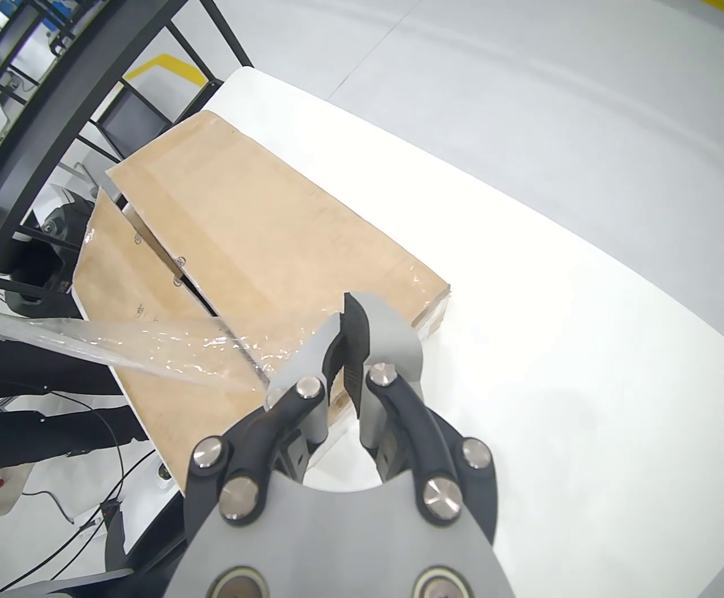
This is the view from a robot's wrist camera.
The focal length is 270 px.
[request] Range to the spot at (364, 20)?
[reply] 127.5 centimeters
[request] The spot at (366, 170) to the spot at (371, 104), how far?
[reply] 98.8 centimeters
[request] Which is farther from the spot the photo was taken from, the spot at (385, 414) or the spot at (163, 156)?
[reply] the spot at (163, 156)
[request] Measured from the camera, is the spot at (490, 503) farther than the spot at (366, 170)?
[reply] no
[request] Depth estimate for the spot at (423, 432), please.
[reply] 7.0 centimeters
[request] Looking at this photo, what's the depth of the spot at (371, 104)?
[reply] 114.4 centimeters
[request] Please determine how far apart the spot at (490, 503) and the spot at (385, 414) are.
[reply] 3.1 centimeters
